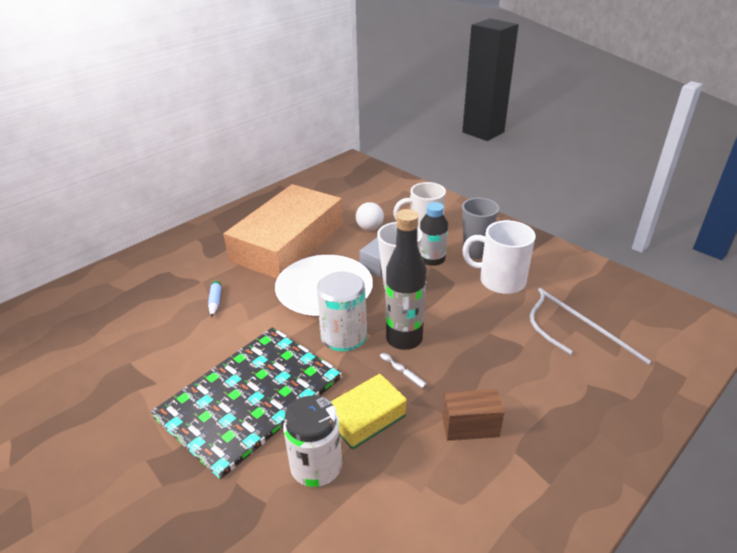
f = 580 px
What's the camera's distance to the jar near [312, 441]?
671 mm
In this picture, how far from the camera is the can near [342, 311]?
860 mm
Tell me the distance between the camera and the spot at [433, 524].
686 mm
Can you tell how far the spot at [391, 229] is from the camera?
1007 mm
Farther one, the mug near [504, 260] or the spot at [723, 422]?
the spot at [723, 422]
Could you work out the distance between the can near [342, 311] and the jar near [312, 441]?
236 mm
